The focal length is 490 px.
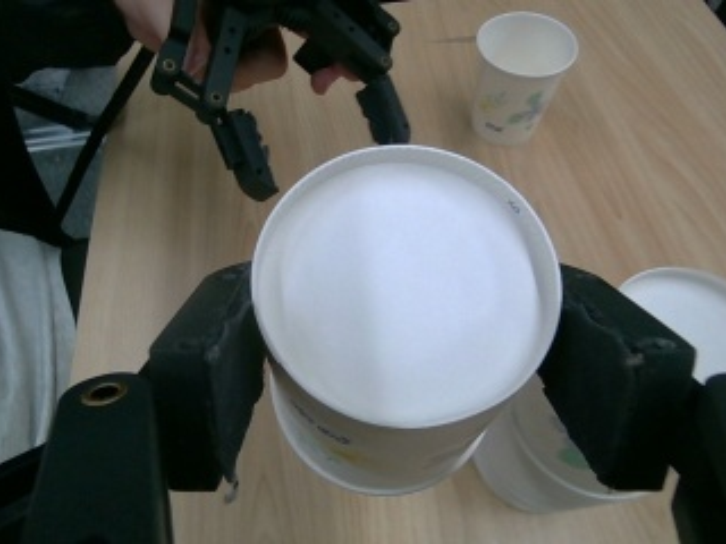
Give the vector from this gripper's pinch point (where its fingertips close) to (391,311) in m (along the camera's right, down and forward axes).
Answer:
(-0.003, 0.000, -0.028)

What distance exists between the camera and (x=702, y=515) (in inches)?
2.57

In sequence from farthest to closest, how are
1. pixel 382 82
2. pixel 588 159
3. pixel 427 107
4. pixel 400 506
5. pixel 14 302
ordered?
pixel 427 107 → pixel 588 159 → pixel 14 302 → pixel 400 506 → pixel 382 82

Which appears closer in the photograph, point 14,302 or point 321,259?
point 321,259

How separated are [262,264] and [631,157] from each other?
411mm

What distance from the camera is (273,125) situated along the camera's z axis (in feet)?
1.43

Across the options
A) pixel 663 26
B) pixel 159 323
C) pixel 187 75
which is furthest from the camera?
pixel 663 26

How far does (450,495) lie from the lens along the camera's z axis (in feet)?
0.94

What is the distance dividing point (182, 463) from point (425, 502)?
24.6 centimetres

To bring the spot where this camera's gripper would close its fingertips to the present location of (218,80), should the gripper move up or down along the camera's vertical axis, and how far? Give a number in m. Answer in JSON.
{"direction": "up", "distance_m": 0.091}

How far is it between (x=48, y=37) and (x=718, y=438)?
1.240 ft

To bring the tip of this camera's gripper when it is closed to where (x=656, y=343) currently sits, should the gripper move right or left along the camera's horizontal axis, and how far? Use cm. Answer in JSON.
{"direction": "right", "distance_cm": 3.4}

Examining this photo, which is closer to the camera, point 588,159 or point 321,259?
point 321,259

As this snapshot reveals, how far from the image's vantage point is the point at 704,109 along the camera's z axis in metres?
0.43

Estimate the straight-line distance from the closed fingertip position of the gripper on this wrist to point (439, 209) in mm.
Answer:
27

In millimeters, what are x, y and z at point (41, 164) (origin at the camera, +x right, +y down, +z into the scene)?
(-836, -281, 1267)

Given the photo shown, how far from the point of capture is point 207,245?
376 millimetres

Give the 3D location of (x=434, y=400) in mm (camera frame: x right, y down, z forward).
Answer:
(11, 20, 78)

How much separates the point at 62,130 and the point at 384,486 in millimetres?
1513

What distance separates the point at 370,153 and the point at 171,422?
5.8 centimetres

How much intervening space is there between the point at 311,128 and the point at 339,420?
0.39m

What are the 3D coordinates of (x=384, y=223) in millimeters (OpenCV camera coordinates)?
(4, -9, 92)

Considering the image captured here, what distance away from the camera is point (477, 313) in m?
0.09

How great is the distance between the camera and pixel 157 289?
359 mm

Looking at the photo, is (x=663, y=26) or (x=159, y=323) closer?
(x=159, y=323)

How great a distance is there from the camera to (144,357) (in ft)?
1.10

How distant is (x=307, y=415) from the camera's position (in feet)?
0.28
